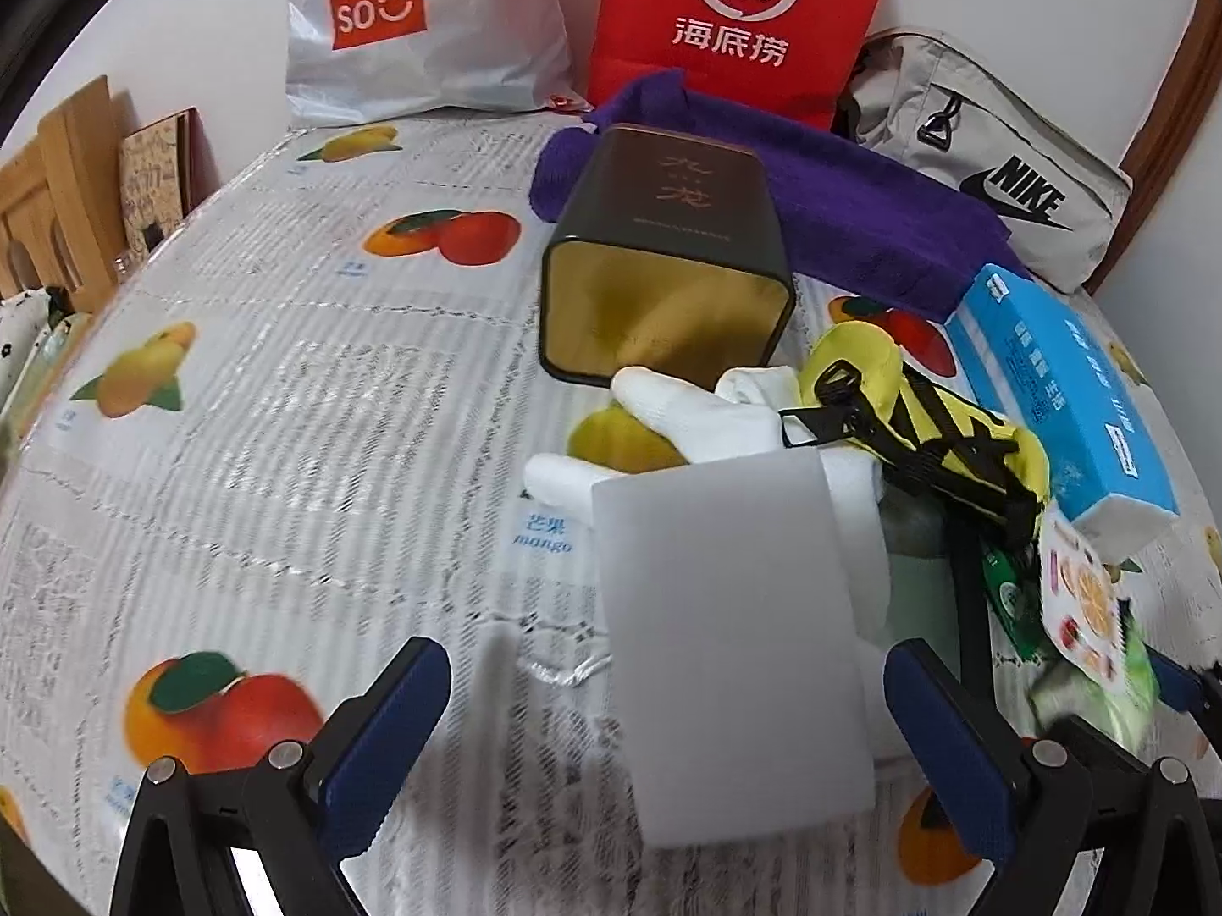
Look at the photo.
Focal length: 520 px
Cropping away the half of the image with the part of the purple towel @ (835, 183), which half would be kept, right or left?
=> left
Cutting the print down the middle and keeping only the left piece, would you still have most of the grey Nike bag @ (929, 106)?
=> no
